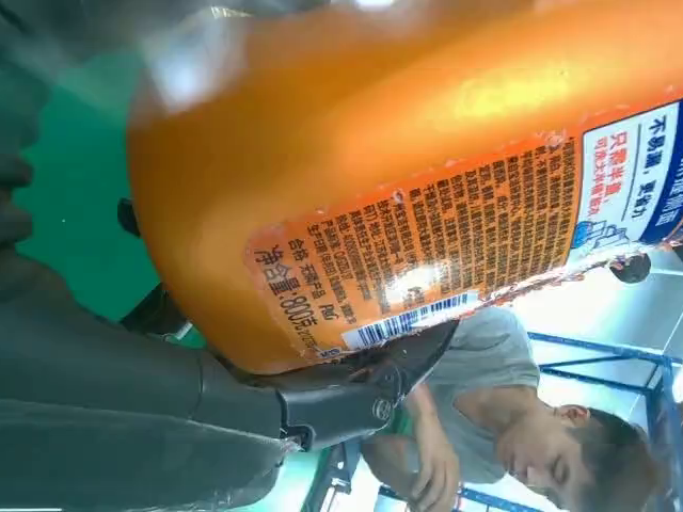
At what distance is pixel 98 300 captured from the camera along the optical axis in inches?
12.78

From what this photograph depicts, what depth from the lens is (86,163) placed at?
0.300m

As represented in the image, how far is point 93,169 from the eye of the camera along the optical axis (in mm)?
305

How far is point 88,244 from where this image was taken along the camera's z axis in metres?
0.310

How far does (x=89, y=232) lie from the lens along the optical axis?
0.309 metres

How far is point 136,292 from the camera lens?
1.172 feet
